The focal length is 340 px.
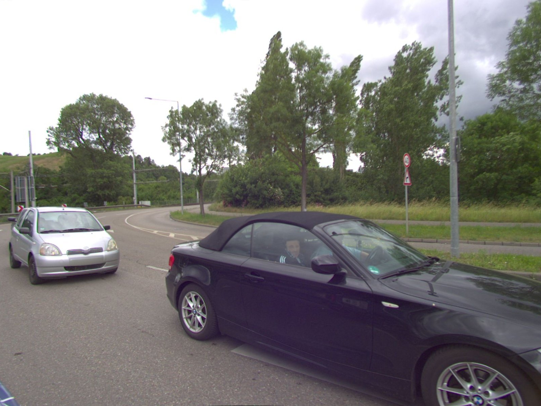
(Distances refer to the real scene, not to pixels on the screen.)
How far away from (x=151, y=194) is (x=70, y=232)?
233ft

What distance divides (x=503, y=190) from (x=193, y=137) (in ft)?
105

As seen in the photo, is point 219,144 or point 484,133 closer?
point 219,144

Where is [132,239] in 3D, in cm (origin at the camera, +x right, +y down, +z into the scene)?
(-638, 165, 1520)

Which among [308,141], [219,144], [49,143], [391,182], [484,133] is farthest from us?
[49,143]

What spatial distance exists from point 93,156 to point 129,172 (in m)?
8.14

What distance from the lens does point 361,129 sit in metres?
18.3

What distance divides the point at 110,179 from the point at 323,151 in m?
59.7

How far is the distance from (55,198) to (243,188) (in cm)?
5720

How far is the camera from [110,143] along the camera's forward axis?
240 feet

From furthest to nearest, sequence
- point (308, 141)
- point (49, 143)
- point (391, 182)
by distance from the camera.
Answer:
point (49, 143), point (391, 182), point (308, 141)

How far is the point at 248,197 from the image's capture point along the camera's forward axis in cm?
3554

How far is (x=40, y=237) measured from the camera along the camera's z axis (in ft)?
21.6

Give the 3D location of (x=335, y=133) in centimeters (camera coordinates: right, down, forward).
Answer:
(332, -348, 1754)

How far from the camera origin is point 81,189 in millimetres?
72237

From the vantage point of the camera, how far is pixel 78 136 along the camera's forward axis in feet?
220

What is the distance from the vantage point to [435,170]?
39421 millimetres

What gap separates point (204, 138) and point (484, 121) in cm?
3067

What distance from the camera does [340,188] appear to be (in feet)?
112

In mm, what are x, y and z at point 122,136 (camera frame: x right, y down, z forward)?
(-32854, -14303, 72511)

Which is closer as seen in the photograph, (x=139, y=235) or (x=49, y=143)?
(x=139, y=235)

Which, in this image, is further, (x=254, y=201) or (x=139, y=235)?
(x=254, y=201)

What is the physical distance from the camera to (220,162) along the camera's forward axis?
88.0ft
